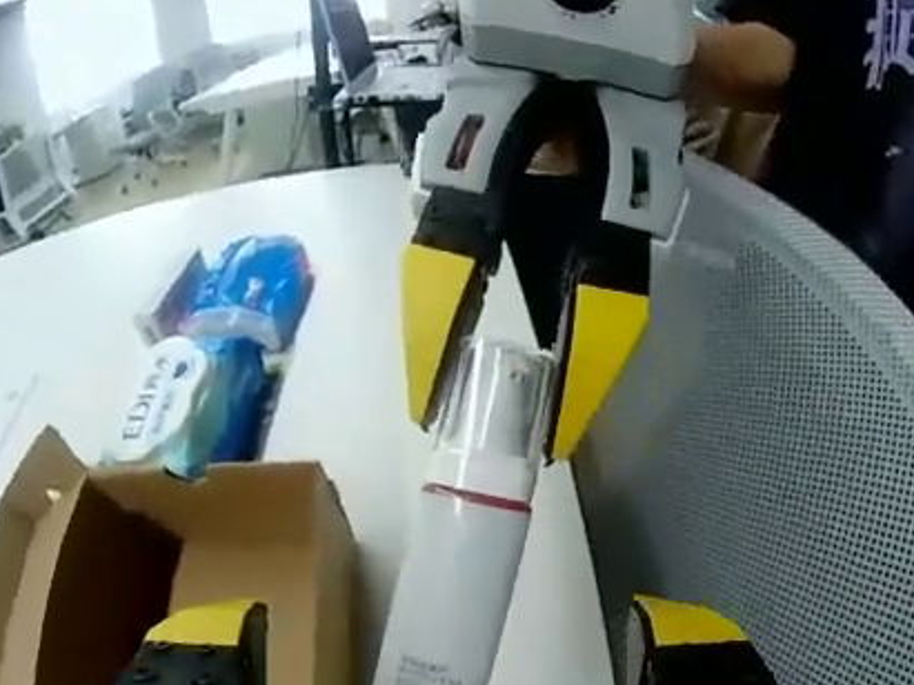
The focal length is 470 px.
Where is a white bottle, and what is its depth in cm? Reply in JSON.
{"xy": [452, 623], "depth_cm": 9.8}
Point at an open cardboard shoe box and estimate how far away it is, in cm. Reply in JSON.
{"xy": [152, 601], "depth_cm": 24.6}
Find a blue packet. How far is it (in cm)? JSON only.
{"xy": [230, 325], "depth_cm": 35.4}
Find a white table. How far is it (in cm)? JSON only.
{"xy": [41, 334], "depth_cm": 45.9}
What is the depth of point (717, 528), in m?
0.214
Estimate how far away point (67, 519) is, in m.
0.194
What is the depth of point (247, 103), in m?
1.651
